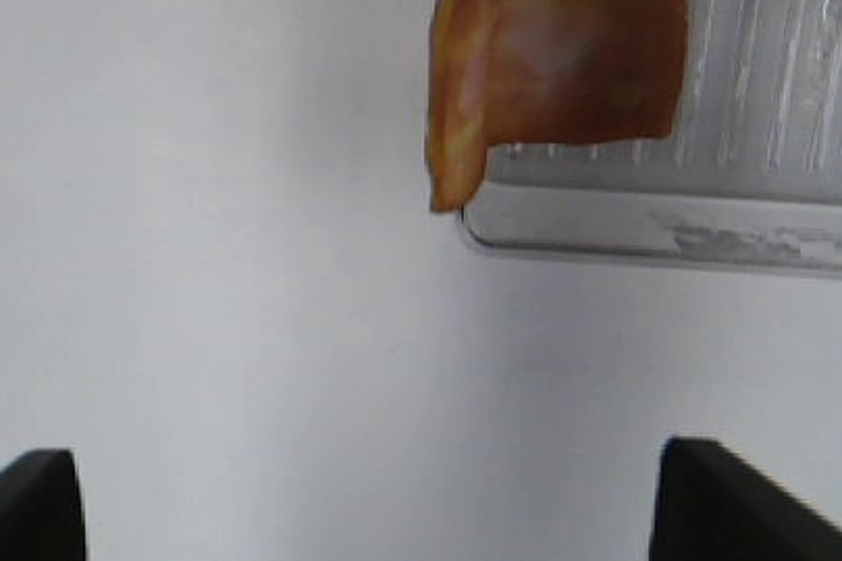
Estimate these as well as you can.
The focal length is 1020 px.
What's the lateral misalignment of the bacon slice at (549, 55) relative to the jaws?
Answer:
Right by 49 mm.
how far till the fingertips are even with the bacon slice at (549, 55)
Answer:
156 mm.
